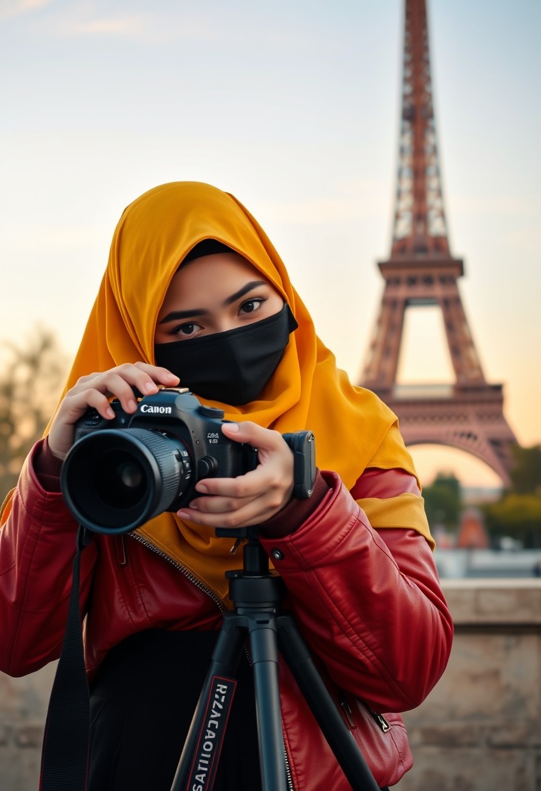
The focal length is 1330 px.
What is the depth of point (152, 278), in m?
1.294
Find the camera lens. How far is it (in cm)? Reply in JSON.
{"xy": [123, 478], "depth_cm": 108.6}
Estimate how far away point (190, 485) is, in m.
1.111
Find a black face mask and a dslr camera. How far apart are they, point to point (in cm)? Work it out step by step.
Black face mask: at (230, 358), depth: about 129.1 cm
Dslr camera: at (157, 461), depth: about 104.2 cm
Offset across the image: about 10.0 cm
Depth offset = 129.1 - 104.2 = 24.9 cm
Distance = sqrt(offset across the image^2 + depth offset^2) = sqrt(10.0^2 + 24.9^2) = 26.8 cm
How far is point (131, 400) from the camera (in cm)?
114.9
